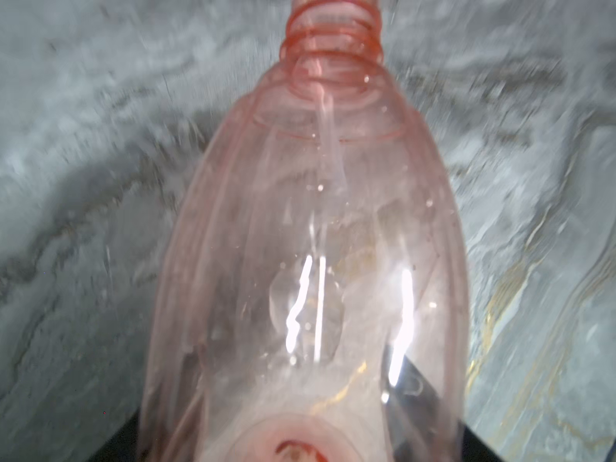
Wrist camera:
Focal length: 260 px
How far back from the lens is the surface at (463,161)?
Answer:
Around 207mm
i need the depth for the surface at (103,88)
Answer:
Around 198mm
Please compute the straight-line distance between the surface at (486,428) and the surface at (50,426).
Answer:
Around 283mm
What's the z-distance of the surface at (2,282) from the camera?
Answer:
Around 174mm
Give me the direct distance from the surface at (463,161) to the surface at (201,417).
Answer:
Around 226mm
